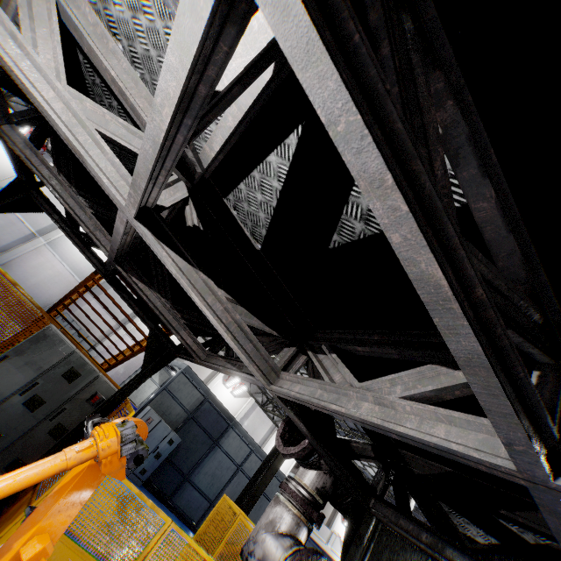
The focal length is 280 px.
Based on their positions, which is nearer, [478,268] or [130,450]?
[478,268]

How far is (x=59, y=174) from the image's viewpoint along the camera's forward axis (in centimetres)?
371

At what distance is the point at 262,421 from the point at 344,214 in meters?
27.8

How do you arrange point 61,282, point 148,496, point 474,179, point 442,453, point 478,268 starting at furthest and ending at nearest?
point 61,282
point 148,496
point 442,453
point 474,179
point 478,268

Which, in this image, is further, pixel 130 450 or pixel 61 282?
pixel 61 282

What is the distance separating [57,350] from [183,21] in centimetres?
661

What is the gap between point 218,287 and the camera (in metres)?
2.58

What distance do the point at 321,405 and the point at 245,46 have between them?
214 centimetres

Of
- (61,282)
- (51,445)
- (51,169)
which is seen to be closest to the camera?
(51,169)

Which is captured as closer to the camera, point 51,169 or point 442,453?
point 442,453

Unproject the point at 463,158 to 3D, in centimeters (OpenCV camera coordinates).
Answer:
(73, -49, 112)

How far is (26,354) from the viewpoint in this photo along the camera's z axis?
529 centimetres

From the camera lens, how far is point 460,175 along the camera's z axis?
3.80ft

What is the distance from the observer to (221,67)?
3.48 feet

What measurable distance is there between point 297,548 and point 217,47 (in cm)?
368

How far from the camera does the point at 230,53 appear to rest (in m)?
1.01

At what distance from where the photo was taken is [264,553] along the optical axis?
264 cm

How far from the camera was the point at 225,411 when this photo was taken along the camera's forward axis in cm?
1457

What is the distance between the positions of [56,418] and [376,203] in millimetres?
7095

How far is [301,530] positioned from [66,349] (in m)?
5.42

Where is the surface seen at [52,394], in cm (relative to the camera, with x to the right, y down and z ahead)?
(-440, 219, 541)

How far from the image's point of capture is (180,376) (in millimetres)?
13633

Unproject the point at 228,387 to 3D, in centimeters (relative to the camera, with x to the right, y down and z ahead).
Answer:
(-456, 940, 2455)
